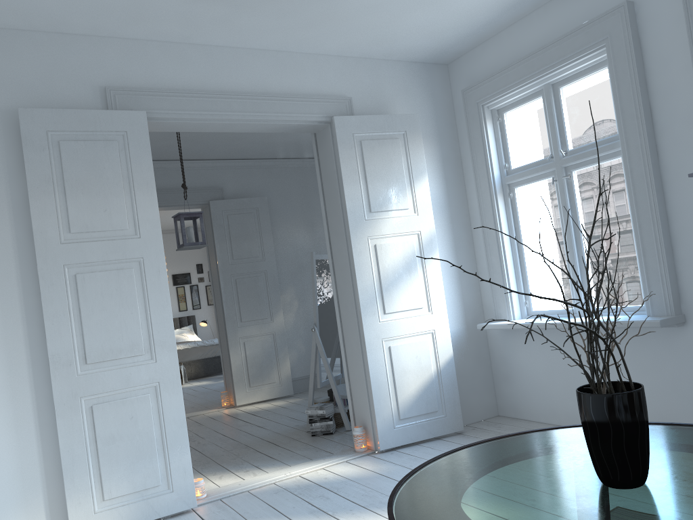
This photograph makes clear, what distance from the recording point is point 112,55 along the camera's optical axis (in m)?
3.54

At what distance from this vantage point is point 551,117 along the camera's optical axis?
4.00 m

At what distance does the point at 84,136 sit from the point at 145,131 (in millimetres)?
334

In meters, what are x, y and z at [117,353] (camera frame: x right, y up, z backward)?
(-1.27, -0.46, -3.33)

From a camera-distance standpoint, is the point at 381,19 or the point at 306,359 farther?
the point at 306,359

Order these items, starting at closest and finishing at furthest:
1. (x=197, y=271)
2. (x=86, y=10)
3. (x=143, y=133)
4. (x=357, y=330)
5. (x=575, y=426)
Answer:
(x=575, y=426) < (x=86, y=10) < (x=143, y=133) < (x=357, y=330) < (x=197, y=271)

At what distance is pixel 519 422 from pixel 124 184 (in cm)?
317

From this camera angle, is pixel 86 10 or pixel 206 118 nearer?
pixel 86 10

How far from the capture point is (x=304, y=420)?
556 cm

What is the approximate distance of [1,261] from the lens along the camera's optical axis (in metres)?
3.16

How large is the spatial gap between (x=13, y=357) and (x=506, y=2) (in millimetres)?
3572

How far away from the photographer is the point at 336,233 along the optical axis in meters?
4.31

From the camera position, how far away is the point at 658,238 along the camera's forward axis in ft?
11.0

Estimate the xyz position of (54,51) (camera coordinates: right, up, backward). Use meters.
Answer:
(-1.65, 1.24, -3.39)

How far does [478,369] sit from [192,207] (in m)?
3.86

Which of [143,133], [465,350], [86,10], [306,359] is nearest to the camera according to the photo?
[86,10]

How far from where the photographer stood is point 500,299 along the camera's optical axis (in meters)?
4.48

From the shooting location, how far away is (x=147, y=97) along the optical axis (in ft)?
11.8

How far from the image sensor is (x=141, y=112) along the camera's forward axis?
3519mm

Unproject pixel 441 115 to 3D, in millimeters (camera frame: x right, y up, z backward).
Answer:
(748, 1223, -4721)

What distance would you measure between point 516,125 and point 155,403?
3.08 metres

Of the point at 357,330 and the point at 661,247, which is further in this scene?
the point at 357,330

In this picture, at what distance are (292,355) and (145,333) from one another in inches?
152
